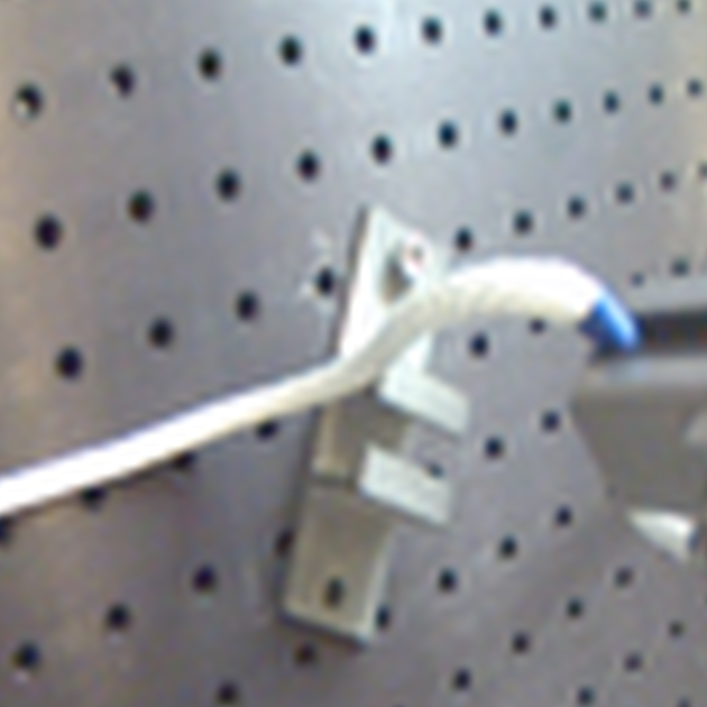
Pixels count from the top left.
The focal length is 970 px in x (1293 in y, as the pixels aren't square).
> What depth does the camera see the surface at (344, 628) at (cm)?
About 26.6 centimetres.
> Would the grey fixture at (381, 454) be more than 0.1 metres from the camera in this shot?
Yep.
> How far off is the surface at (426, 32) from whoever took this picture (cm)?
About 29.9 centimetres.
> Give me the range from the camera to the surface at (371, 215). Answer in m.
About 0.272 metres.
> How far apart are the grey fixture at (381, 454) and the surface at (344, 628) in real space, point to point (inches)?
About 1.8 inches.
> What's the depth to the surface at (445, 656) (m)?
About 0.288 metres.
